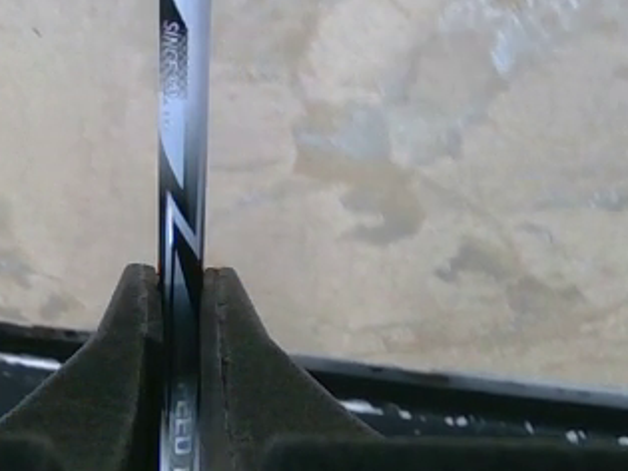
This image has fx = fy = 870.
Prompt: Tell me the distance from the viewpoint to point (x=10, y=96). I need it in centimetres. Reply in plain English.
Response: The camera sees point (x=10, y=96) at a depth of 23 centimetres.

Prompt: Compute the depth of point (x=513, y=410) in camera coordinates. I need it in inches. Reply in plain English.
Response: The distance between the lens and point (x=513, y=410) is 11 inches.

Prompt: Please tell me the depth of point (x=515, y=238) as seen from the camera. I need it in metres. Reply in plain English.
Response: From the lens, point (x=515, y=238) is about 0.24 metres away.

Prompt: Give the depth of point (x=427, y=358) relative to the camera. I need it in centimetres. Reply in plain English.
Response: The range from the camera to point (x=427, y=358) is 27 centimetres.

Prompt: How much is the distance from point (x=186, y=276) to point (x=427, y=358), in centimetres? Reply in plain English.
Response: The straight-line distance between point (x=186, y=276) and point (x=427, y=358) is 17 centimetres.

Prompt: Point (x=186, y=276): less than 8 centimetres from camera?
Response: No.

